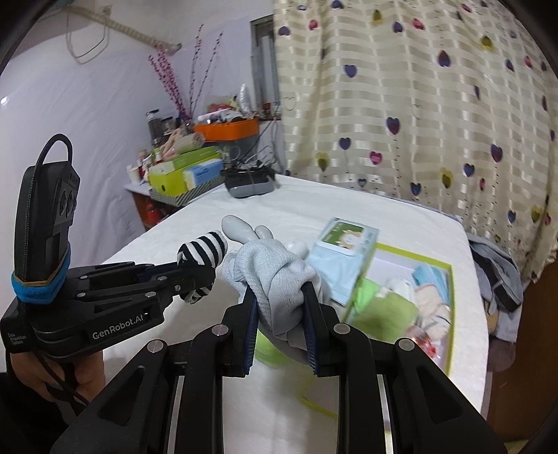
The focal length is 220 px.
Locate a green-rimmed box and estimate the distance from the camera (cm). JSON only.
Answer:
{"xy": [450, 290], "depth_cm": 24.4}

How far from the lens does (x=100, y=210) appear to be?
90.6cm

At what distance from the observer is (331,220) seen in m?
0.387

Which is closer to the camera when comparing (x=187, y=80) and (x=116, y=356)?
(x=116, y=356)

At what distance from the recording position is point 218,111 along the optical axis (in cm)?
82.8

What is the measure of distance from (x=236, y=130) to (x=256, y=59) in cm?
39.6

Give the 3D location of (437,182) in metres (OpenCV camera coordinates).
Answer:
(0.570, -0.185, 0.592)

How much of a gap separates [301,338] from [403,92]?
2.415ft

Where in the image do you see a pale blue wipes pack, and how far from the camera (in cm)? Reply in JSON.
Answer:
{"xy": [344, 255], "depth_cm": 28.2}

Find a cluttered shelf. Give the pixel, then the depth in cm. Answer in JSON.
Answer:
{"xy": [185, 175], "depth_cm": 68.1}

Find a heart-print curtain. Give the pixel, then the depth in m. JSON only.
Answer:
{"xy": [419, 105], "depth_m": 0.468}

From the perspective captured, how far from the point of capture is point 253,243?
118 millimetres

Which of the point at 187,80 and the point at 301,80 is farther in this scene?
the point at 187,80

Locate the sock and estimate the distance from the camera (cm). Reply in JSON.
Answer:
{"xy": [204, 250], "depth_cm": 15.9}

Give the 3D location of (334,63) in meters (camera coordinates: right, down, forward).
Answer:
(0.193, -0.577, 0.535)

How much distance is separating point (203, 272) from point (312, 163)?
2.316 ft

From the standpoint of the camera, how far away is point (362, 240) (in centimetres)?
31.0

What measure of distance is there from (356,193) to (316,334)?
577mm

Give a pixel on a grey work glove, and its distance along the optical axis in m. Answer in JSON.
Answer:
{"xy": [276, 276], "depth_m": 0.108}

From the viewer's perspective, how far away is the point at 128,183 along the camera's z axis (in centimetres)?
100.9

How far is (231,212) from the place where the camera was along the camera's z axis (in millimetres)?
551

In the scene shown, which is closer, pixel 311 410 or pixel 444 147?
pixel 311 410

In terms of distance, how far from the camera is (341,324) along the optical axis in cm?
7.9
